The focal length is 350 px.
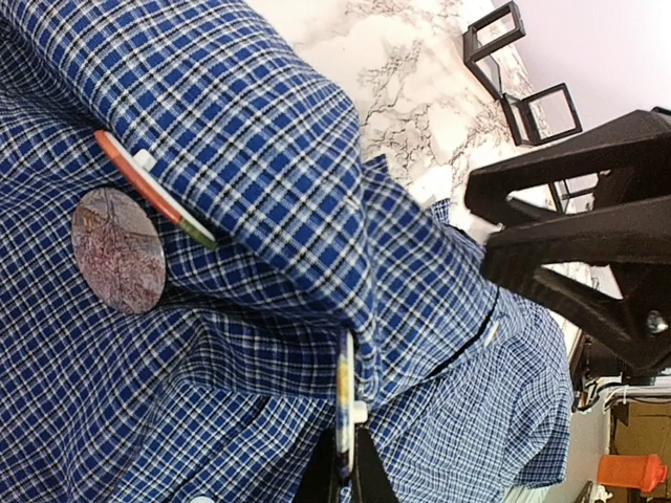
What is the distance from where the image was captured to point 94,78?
0.201ft

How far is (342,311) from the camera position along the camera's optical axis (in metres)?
0.08

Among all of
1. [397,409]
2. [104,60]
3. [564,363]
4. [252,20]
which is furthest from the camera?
[564,363]

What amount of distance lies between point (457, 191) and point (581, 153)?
185 millimetres

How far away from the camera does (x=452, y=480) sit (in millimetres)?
217

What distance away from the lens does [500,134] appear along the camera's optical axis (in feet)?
1.18

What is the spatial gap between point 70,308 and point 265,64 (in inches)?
4.18

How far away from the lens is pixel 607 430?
624 millimetres

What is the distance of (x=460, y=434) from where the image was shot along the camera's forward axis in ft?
0.75

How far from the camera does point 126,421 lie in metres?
0.10

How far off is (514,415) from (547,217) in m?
0.24

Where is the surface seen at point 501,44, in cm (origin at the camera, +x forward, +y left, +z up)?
(29.7, -16.6, 22.3)

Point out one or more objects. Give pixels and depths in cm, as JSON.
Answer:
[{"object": "brooch", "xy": [155, 192], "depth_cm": 6.8}, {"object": "thin pale disc", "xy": [344, 398], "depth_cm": 6.6}]

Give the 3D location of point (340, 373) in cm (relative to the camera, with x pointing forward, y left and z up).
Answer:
(6.9, 0.0, -2.3)

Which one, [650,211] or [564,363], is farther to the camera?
[564,363]

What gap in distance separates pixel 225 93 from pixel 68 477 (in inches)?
5.61

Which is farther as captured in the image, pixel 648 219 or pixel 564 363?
pixel 564 363

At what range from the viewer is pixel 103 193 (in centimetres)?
9.1
